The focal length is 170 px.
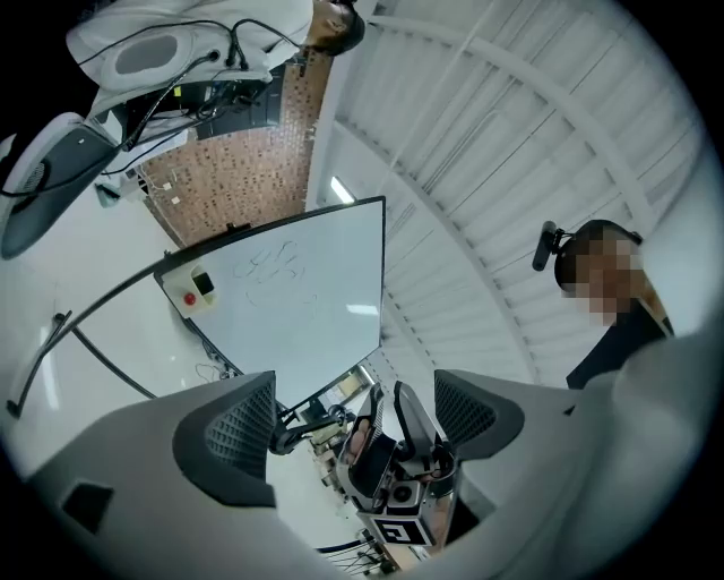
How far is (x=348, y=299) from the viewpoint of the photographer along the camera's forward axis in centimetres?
88.1

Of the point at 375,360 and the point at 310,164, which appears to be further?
the point at 375,360

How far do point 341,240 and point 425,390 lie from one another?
4016 millimetres

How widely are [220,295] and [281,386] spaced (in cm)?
66.5

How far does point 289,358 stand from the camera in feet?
2.57

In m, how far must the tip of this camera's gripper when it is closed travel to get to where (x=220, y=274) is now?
0.55

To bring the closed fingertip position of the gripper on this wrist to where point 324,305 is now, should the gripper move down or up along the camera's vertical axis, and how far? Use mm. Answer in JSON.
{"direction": "down", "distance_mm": 43}

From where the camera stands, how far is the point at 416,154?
1.52m

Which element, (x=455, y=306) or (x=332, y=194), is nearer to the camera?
(x=455, y=306)

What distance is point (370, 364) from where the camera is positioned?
4.99 metres

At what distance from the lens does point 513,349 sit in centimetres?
133.8

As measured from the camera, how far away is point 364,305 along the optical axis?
1.00 m

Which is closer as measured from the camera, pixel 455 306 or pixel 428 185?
pixel 428 185

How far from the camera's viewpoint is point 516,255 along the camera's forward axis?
1.22m

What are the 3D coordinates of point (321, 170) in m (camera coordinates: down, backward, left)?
(-2.032, -2.665, 0.667)

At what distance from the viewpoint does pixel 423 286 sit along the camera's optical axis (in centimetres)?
233.6

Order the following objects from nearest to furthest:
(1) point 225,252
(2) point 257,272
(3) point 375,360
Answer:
(1) point 225,252
(2) point 257,272
(3) point 375,360

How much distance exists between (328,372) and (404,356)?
2.88 metres

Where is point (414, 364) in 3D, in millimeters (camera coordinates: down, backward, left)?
(1669, -3296, -1157)

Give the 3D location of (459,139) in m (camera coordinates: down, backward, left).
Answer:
(-1.320, -1.136, -0.914)

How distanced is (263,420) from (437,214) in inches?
74.98

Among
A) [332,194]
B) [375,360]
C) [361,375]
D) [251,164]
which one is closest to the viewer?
[251,164]

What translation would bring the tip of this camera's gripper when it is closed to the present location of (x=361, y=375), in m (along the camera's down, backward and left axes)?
(3.065, -5.331, -0.060)

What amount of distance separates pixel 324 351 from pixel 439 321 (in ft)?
6.49

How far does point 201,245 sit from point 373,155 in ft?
6.76

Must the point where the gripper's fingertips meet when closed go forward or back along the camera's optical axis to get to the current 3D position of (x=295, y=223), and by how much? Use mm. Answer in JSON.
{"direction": "forward", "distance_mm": 421}

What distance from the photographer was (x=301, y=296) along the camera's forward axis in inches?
26.67
